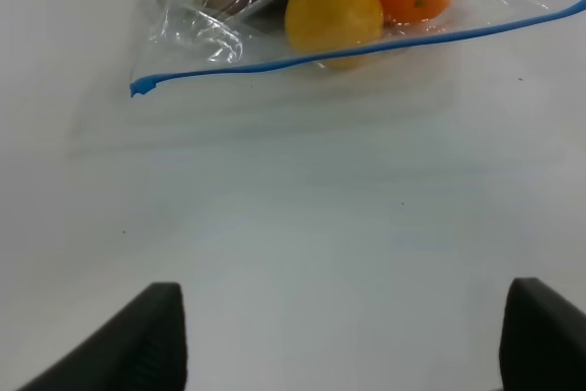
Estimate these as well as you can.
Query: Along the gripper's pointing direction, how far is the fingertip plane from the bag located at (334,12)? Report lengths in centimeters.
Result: 35.2
